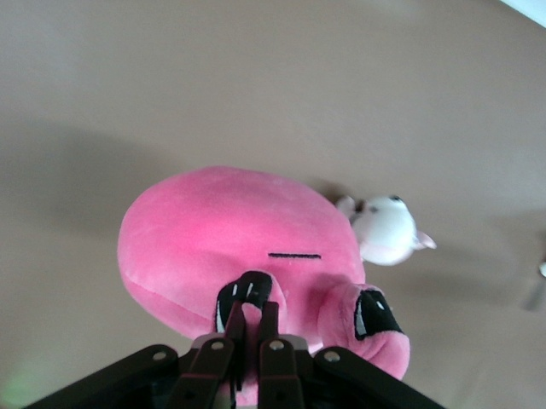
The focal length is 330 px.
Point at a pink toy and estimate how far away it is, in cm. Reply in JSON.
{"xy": [207, 226], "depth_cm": 19.3}
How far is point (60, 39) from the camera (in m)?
0.456
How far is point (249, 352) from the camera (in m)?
0.130
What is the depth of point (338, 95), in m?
0.583
